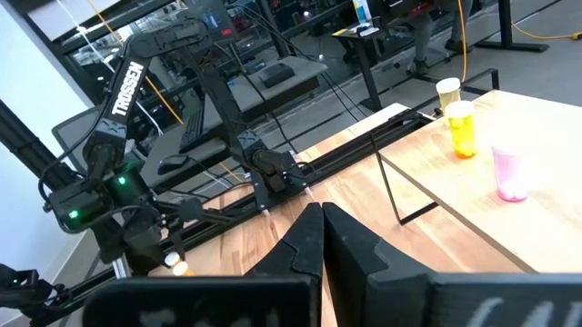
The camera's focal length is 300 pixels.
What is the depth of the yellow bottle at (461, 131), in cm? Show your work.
True span ≈ 6.4 cm
Opposite edges: (459, 101), (463, 158)
Span in pixels = √((463 - 459)² + (158 - 101)²) = 57 px
Depth = focal length · true span / span in pixels = 300 · 6.4 / 57 = 33.7 cm
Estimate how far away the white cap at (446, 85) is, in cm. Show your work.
True span ≈ 3.0 cm
Opposite edges: (436, 89), (459, 81)
Span in pixels = √((459 - 436)² + (89 - 81)²) = 24 px
Depth = focal length · true span / span in pixels = 300 · 3.0 / 24 = 37.5 cm
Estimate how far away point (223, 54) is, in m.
0.559
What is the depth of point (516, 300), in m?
0.035
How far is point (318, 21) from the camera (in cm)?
343.9
